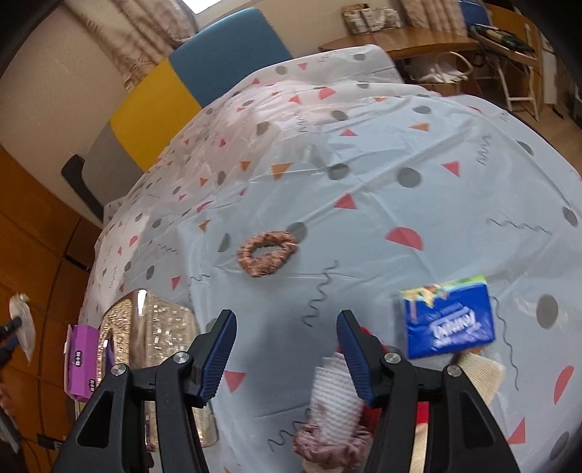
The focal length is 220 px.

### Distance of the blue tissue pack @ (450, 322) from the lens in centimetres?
12

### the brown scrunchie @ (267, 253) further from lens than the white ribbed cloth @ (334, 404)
yes

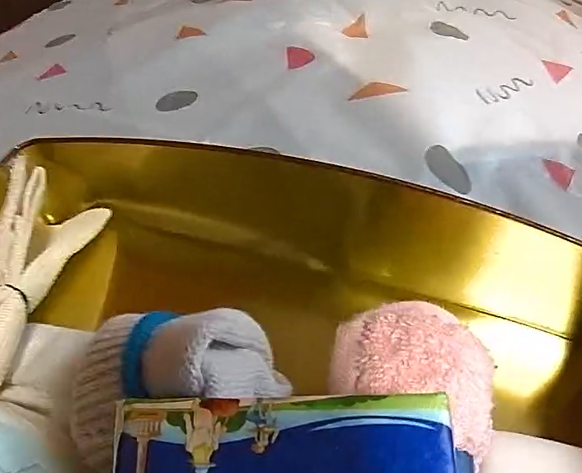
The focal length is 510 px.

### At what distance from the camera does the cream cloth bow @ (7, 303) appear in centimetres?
16

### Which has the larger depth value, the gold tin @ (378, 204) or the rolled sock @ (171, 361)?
gold tin

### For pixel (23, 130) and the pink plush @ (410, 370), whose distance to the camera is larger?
pixel (23, 130)

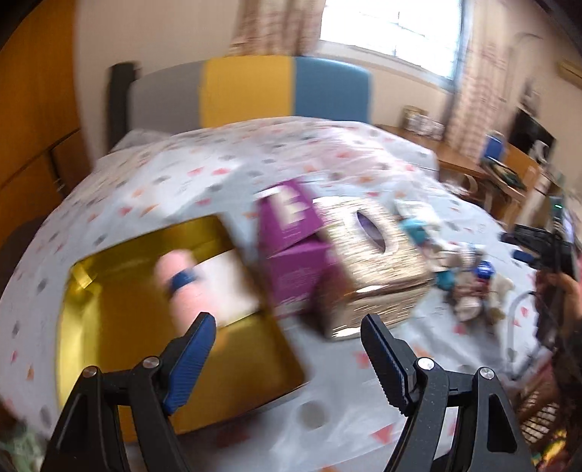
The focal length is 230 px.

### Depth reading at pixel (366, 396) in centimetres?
21

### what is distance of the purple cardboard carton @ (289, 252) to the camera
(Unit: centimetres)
21

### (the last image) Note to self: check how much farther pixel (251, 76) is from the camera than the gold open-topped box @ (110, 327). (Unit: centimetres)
59

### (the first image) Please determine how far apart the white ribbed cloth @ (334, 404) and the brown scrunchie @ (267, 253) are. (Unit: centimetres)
18

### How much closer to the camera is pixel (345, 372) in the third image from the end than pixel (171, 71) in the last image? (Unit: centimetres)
62

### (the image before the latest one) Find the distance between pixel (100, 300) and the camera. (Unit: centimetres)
21

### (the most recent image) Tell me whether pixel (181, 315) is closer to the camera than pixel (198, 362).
no

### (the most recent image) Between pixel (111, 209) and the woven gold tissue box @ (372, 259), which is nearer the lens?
woven gold tissue box @ (372, 259)

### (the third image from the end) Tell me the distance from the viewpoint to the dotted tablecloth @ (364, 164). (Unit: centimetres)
26

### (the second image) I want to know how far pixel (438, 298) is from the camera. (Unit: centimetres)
21

